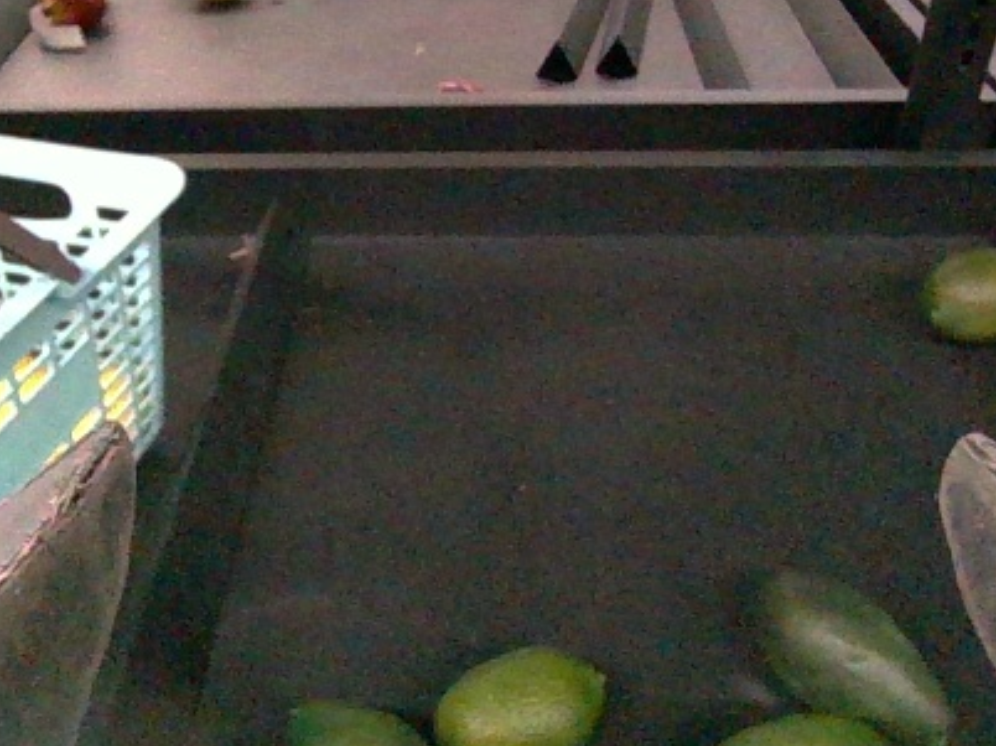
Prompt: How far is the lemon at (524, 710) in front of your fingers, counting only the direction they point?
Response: 8.0 in

